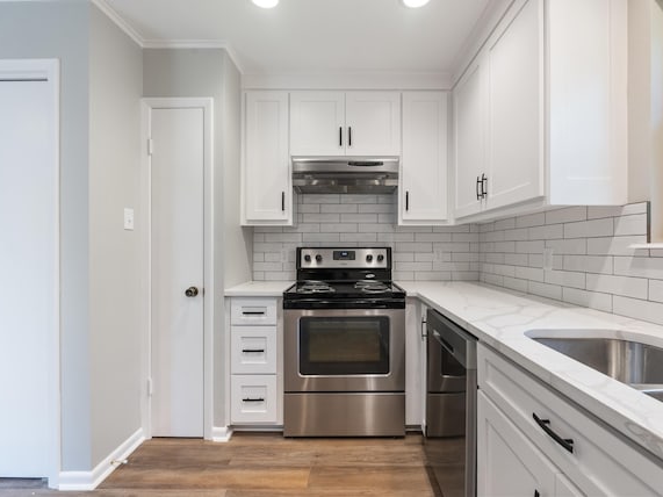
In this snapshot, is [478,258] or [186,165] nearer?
[186,165]

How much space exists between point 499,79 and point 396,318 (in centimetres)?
142

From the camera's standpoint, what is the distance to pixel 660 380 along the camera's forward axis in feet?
3.25

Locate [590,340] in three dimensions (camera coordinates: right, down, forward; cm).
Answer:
(85, 30, 111)

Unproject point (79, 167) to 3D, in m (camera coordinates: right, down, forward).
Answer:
(-1.23, -0.39, 1.77)

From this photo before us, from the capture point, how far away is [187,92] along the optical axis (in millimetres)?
2206

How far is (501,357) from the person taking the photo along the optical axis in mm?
1043

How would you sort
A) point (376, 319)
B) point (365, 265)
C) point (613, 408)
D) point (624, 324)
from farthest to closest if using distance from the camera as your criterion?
point (365, 265) > point (376, 319) > point (624, 324) > point (613, 408)

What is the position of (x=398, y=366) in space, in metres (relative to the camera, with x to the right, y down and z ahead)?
(0.42, 0.73, 2.16)

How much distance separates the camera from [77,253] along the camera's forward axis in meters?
1.77

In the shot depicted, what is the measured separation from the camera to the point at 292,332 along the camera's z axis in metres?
2.17

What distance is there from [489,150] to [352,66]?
1169 mm

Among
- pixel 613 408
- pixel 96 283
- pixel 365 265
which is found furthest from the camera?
pixel 365 265

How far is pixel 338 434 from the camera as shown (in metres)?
2.16

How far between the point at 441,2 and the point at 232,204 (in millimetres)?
1673

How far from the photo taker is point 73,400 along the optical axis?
1.78 meters

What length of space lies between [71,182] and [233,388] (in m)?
1.45

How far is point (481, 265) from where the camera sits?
8.94 ft

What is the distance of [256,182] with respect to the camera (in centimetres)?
253

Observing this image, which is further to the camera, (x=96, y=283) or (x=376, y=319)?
(x=376, y=319)

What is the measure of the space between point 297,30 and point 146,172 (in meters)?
1.23

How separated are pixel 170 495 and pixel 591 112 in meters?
2.52

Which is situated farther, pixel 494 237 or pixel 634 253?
pixel 494 237
